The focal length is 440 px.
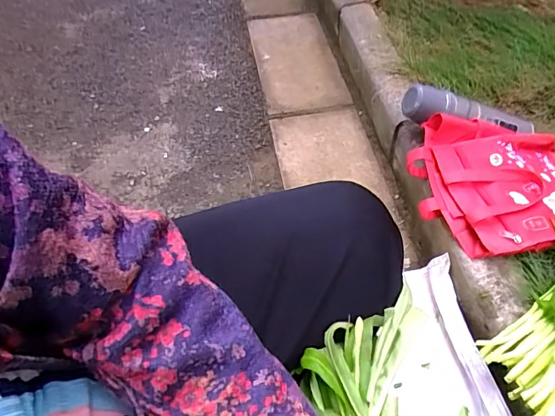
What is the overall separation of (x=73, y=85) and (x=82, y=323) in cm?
133.0

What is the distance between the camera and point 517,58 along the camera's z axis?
1028mm

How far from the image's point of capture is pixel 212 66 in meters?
1.34

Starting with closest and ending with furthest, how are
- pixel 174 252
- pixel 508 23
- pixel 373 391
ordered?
pixel 174 252 → pixel 373 391 → pixel 508 23

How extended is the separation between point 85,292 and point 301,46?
1.25m

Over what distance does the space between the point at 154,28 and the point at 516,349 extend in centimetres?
143.6

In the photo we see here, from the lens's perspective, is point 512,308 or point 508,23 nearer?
point 512,308

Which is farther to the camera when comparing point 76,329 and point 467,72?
point 467,72

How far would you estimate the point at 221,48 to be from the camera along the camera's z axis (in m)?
1.37

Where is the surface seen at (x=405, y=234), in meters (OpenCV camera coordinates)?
(0.271, 0.057, 0.916)

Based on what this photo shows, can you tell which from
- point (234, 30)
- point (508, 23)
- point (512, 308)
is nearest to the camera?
point (512, 308)

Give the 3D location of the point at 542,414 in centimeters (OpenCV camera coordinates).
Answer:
(32.3, 25.0, 51.6)

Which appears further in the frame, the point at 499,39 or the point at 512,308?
the point at 499,39

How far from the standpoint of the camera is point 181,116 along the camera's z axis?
1.20 meters

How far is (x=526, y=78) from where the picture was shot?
0.99 meters

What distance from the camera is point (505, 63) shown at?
1.02 meters

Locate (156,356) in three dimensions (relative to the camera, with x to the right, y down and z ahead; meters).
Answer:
(-0.066, 0.081, 0.242)

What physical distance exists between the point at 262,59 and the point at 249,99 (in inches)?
5.58

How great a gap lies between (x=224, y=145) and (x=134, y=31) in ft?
2.21

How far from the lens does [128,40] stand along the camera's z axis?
146.0 cm

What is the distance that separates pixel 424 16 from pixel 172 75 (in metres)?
0.74

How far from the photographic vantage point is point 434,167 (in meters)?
0.79

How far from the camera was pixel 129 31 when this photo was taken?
1483 mm
